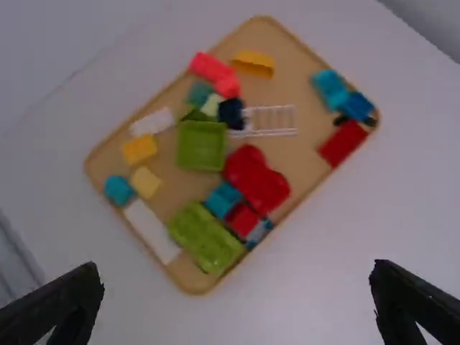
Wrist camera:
### Is the paler yellow block located at <146, 183> most distant from the left or right edge of the photo?
right

### Suppose the picture were reflected as in a mirror. Where would the small yellow block located at <140, 149> sit relative to the gripper, left or right?
right

### As the wrist camera sees it, which direction, right or left, takes the gripper away from contact with the paler yellow block located at <146, 183>?
right

### In the unaltered camera image, is the small yellow block located at <140, 149> to the right or left of the gripper?
left

